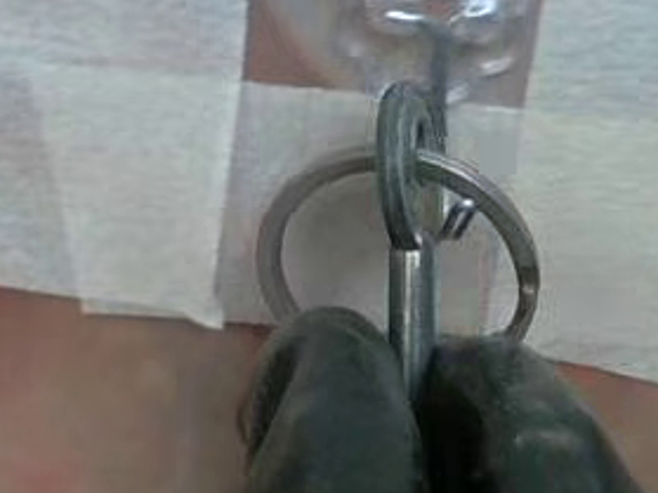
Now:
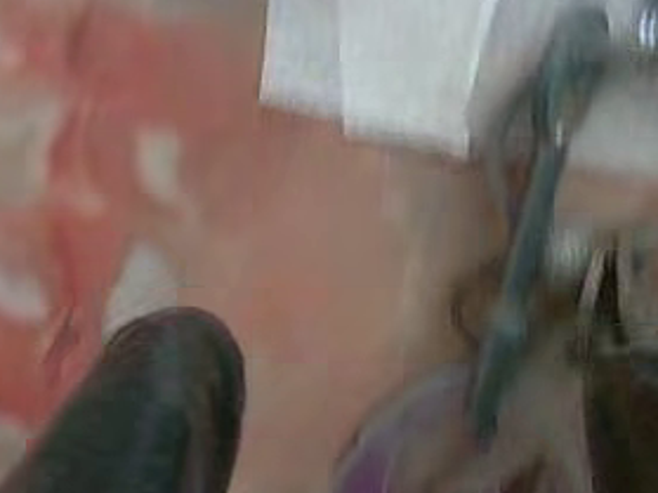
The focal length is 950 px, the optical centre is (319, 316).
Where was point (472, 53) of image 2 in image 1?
[212, 218]
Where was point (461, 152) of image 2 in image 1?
[215, 321]
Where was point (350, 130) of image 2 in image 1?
[89, 304]
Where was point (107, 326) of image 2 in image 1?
out of view
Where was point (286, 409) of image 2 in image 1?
out of view
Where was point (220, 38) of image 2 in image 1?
out of view
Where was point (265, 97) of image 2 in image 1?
out of view
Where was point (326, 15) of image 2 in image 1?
[40, 188]
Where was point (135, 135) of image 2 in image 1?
out of view
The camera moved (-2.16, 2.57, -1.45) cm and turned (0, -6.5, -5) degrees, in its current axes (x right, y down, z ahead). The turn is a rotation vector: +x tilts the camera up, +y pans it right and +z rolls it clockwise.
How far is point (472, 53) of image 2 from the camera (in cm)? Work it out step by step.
In image 1: (212, 218)
Lens distortion: small
Corrected for the turn = (212, 218) rotated by (0, 6.5, 5) degrees = (329, 214)
Parallax in y = 214 − 53 = 161 px
Pixels from centre = 214 − 316 = -102 px
Depth = (focal length × move down − pixels from centre × move ahead) / parallax = (950 × 2.57 − (-102) × (-1.45)) / 161 = (2441.5 − 147.9) / 161 = 2293.6 / 161 = 14.2 cm
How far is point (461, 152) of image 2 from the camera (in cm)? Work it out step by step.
In image 1: (215, 321)
Lens distortion: small
Corrected for the turn = (215, 321) rotated by (0, 6.5, 5) degrees = (323, 317)
Parallax in y = 317 − 152 = 165 px
Pixels from centre = 317 − 316 = 1 px
Depth = (focal length × move down − pixels from centre × move ahead) / parallax = (950 × 2.57 − 1 × (-1.45)) / 165 = (2441.5 − (-1.45)) / 165 = 2442.95 / 165 = 14.8 cm
